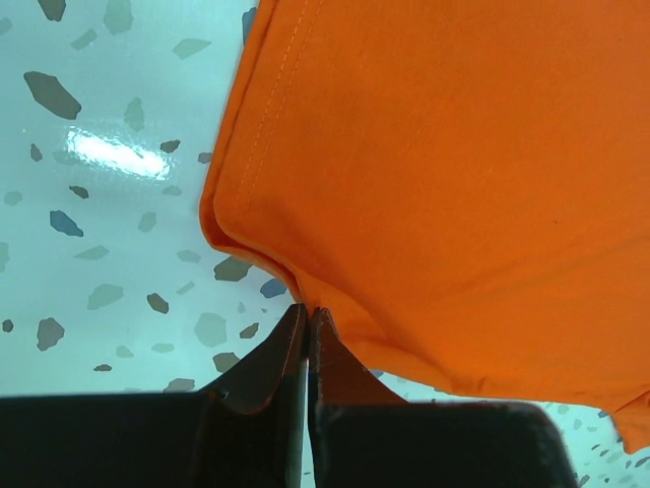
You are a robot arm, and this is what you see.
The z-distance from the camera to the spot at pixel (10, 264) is 181 millimetres.
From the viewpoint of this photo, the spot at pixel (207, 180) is 186 millimetres away.
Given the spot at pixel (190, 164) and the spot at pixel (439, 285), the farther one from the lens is the spot at pixel (439, 285).
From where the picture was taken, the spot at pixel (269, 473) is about 59 millimetres away.
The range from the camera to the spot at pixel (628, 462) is 418 millimetres.
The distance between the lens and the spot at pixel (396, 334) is 257 millimetres.
